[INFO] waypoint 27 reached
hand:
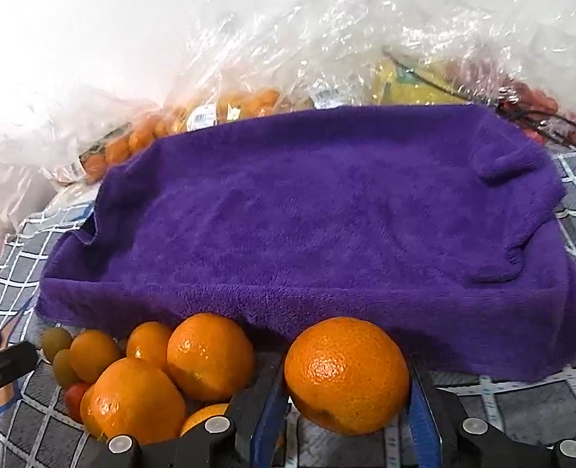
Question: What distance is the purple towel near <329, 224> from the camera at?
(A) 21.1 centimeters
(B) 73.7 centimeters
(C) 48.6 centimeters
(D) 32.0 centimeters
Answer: A

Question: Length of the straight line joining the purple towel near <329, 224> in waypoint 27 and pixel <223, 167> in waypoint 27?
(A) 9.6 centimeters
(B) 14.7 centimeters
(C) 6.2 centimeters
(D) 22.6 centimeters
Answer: B

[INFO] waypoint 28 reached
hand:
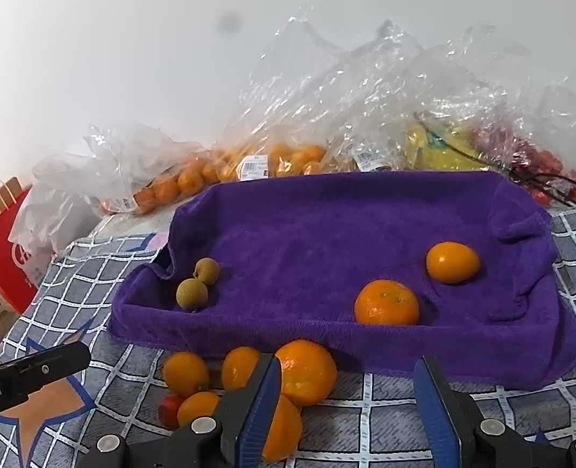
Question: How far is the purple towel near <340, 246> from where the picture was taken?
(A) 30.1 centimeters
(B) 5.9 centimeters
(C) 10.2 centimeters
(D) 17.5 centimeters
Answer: A

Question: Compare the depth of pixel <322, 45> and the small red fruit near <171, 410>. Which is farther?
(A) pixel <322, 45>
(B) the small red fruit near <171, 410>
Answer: A

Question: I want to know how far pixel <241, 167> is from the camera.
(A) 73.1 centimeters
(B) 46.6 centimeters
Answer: B

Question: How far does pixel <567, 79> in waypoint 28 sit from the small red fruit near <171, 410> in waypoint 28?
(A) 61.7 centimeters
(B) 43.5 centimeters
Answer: A

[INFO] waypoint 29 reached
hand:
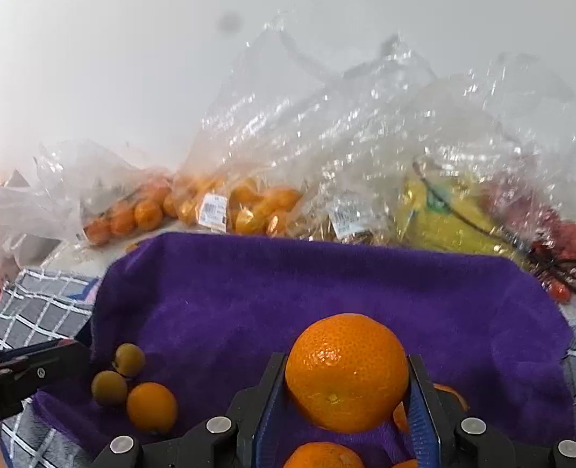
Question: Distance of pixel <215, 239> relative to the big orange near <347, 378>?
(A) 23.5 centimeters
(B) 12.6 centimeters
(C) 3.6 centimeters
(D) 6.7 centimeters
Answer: A

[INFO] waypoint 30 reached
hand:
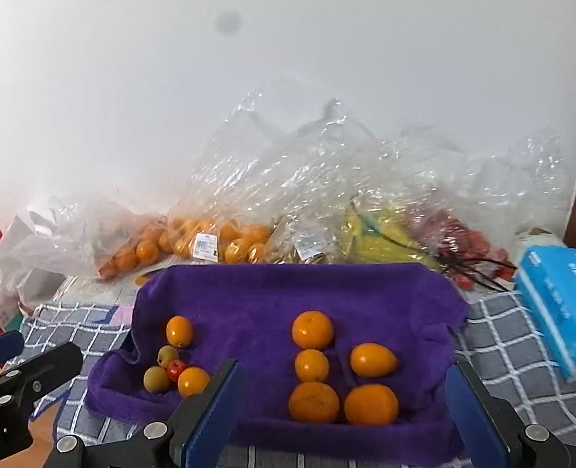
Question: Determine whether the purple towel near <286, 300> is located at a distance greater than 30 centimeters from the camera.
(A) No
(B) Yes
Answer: B

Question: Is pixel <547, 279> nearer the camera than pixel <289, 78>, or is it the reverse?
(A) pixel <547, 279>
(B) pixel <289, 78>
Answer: A

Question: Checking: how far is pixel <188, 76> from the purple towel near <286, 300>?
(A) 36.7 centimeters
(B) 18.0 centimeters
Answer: A

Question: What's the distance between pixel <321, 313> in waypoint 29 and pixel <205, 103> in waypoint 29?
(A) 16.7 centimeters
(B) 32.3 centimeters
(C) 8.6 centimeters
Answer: B

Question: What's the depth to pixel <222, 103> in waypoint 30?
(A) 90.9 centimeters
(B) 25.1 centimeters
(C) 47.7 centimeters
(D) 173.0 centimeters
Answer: C

